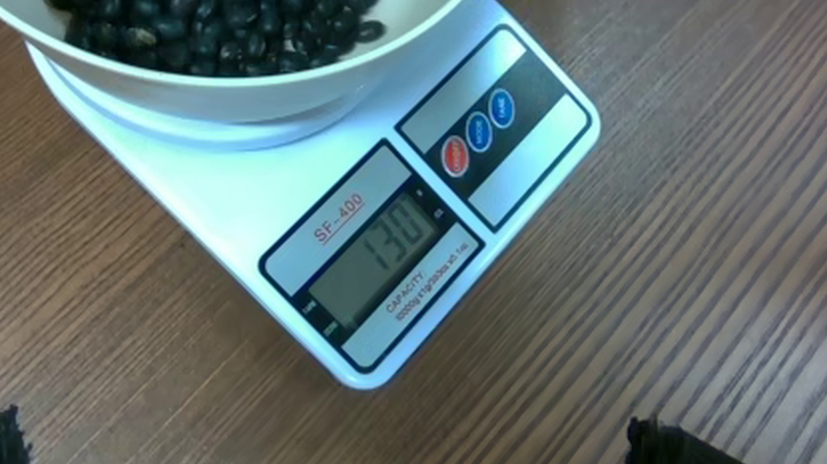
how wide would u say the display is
22 mm
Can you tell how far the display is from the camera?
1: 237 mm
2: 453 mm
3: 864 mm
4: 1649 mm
1
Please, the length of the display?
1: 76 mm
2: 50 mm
2
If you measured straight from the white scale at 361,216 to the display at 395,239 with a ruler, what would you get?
15 mm
